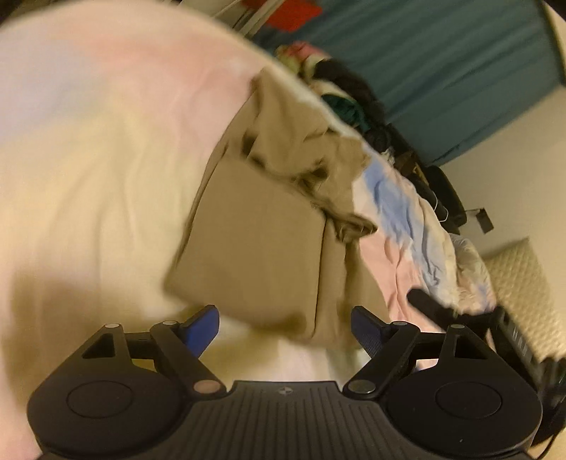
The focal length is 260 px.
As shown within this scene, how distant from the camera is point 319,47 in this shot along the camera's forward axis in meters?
1.233

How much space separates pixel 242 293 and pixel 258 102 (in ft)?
0.960

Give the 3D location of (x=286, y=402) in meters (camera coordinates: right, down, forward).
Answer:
(0.000, 0.038, 0.055)

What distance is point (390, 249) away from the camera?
487mm

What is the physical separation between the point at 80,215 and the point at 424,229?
2.554ft

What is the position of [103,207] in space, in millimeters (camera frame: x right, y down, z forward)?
(-131, -27, 156)

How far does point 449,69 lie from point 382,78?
20.19 inches

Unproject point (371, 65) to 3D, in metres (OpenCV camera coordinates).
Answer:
(0.538, -1.115, 1.301)

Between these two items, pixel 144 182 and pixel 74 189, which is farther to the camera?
pixel 144 182

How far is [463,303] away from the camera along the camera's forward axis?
77.9cm

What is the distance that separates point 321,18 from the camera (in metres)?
1.075

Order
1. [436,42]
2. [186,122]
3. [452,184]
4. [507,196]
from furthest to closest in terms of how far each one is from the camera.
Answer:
[452,184]
[507,196]
[436,42]
[186,122]

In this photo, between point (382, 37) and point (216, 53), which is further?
point (382, 37)

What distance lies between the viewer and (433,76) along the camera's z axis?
4.231ft

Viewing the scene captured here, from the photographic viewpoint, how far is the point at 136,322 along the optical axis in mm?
145

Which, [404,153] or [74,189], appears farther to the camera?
[404,153]

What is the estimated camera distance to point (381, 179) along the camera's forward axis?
617mm

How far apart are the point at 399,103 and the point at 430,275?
4.773 feet

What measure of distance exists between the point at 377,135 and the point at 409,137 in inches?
27.68

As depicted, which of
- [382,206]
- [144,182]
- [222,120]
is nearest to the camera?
[144,182]

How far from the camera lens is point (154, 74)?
0.799 ft

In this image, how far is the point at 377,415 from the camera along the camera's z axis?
0.048 metres

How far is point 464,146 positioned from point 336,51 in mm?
1311
